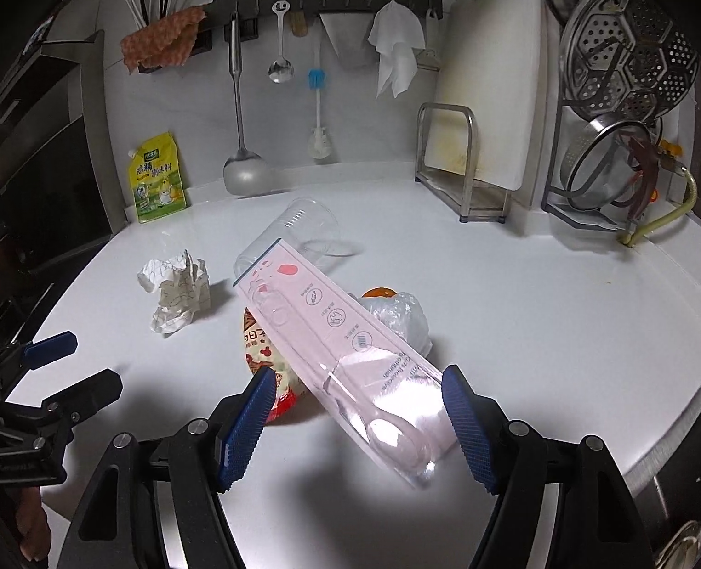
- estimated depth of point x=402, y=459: 11.6cm
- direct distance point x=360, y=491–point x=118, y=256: 50.6cm
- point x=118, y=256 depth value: 36.9cm
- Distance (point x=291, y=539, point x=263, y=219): 40.4cm
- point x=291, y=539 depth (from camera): 9.7cm
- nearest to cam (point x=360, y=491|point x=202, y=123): point x=360, y=491
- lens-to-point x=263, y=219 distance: 41.3cm
